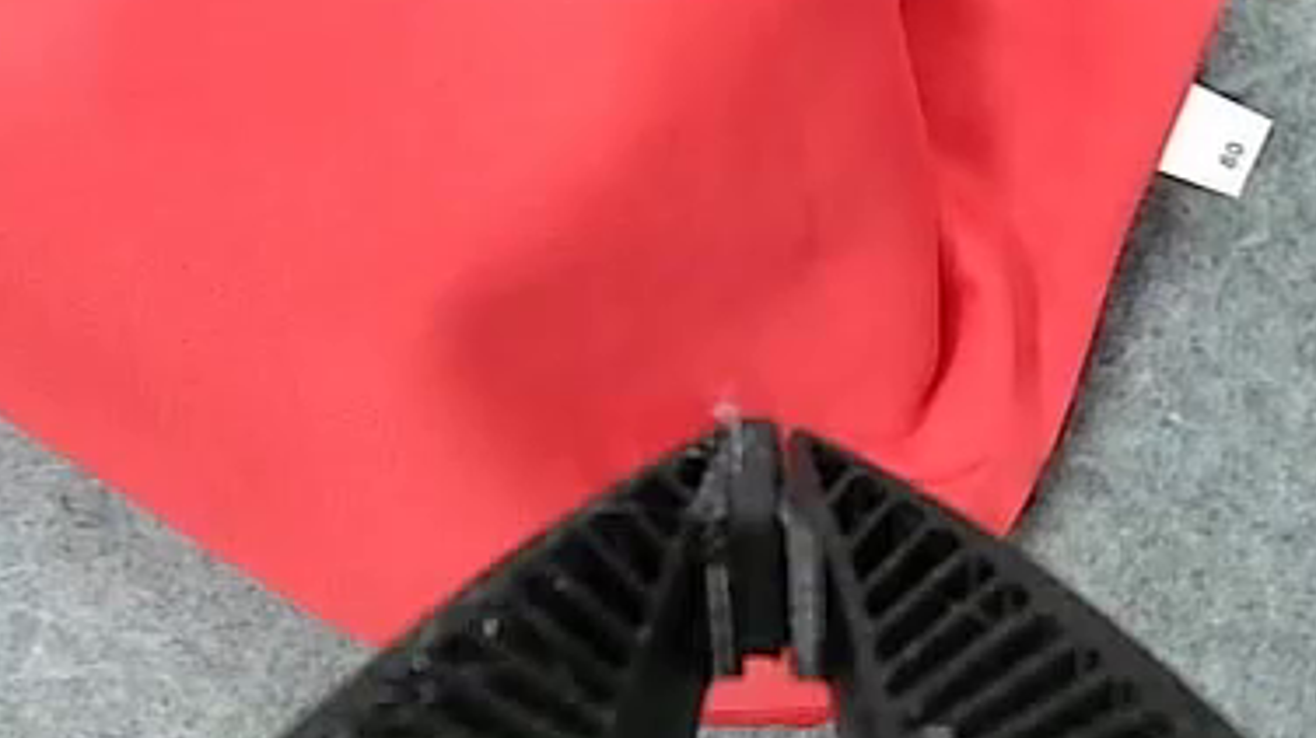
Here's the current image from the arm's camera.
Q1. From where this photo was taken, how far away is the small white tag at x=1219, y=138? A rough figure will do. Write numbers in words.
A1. twenty-six centimetres

